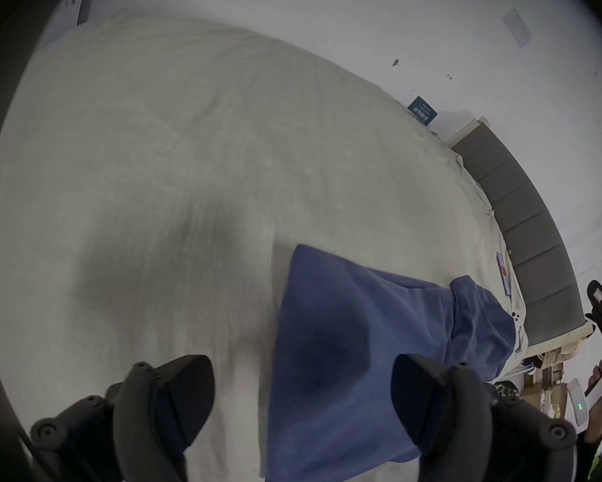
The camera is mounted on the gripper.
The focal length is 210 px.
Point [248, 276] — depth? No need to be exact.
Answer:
14cm
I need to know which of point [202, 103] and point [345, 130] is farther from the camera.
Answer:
Point [345, 130]
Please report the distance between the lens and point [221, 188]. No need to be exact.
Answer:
16cm
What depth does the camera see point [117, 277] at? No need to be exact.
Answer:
10cm
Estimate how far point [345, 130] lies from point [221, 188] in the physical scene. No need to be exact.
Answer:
25cm
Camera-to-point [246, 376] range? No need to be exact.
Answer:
11cm
